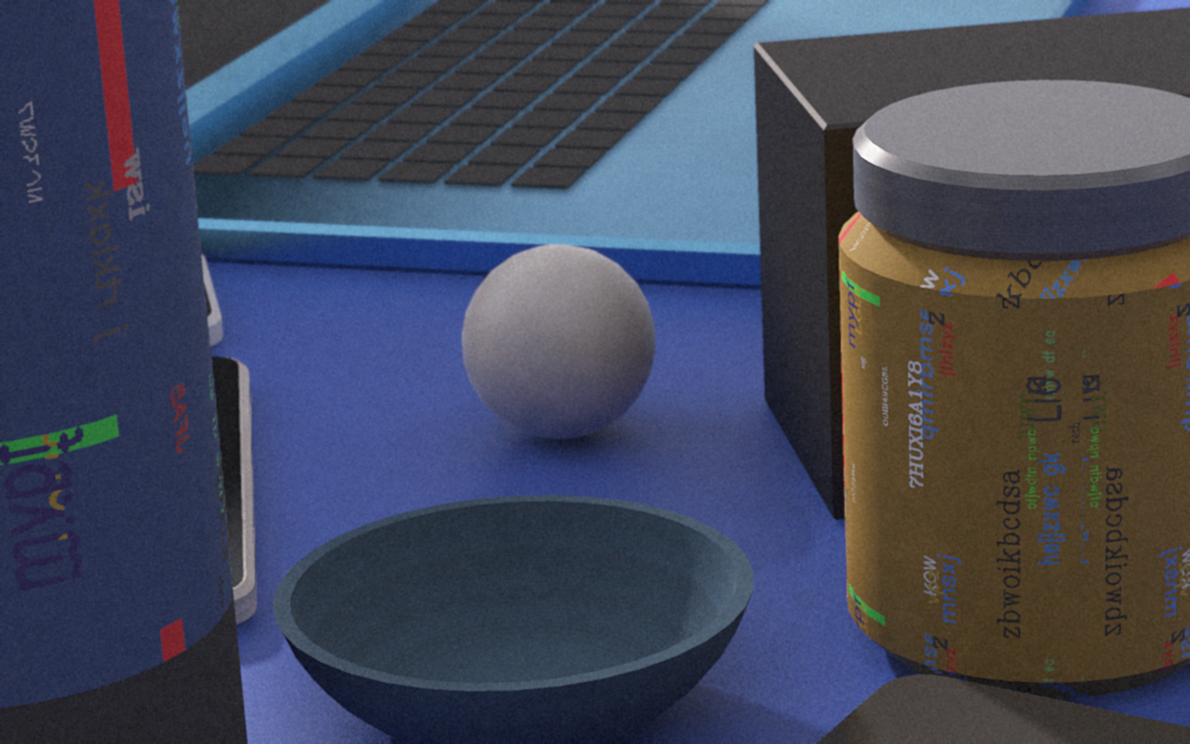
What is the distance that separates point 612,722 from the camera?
0.516m

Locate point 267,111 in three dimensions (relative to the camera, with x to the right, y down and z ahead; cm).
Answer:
(-9.7, -7.7, 91.2)

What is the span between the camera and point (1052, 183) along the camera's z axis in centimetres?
51.1

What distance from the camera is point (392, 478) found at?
66.1cm

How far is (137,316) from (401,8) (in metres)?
0.576

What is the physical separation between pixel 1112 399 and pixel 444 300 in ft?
0.928

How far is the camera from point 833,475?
0.623m

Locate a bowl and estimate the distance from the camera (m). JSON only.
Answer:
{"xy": [515, 617], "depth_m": 0.574}

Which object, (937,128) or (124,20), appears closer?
(124,20)

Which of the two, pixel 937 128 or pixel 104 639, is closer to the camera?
pixel 104 639

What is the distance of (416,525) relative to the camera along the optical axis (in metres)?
0.575

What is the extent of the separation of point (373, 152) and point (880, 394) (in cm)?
34.7

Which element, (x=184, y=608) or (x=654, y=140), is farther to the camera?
(x=654, y=140)

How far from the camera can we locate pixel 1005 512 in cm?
52.9

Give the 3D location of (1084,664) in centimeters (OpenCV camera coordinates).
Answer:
(8.5, 5.1, 53.7)

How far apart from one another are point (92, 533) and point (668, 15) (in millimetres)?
558

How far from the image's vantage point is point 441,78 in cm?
93.9

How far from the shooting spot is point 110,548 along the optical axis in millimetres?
470
